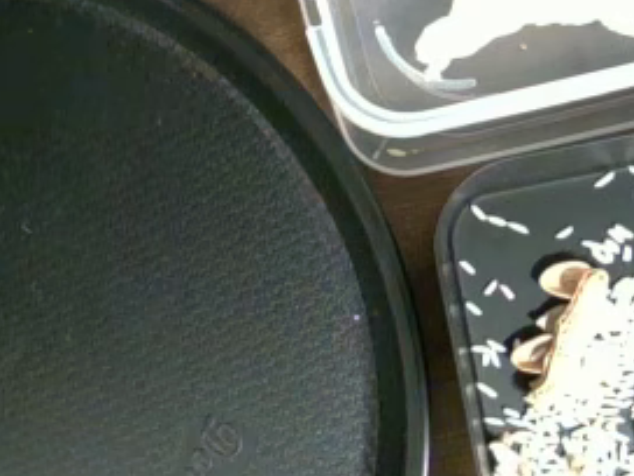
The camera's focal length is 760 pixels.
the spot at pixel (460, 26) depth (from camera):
254 millimetres.
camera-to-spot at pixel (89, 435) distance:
285 millimetres.
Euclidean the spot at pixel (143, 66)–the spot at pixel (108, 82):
15 millimetres.
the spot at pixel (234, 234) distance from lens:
278 millimetres.
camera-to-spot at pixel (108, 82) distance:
279 millimetres.
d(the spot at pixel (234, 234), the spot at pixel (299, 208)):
26 millimetres.
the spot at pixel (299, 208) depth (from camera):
276 millimetres.
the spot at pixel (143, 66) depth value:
278 millimetres.
